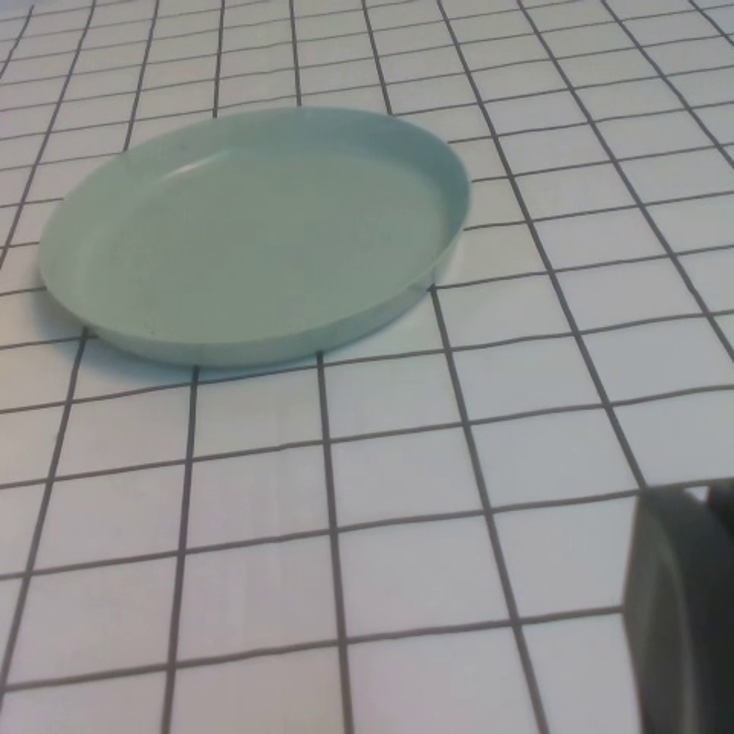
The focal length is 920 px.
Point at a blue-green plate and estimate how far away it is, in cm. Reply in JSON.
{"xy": [256, 237], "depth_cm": 41.8}
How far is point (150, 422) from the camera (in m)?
0.342
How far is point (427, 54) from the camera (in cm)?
55.7
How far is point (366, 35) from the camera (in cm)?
58.8
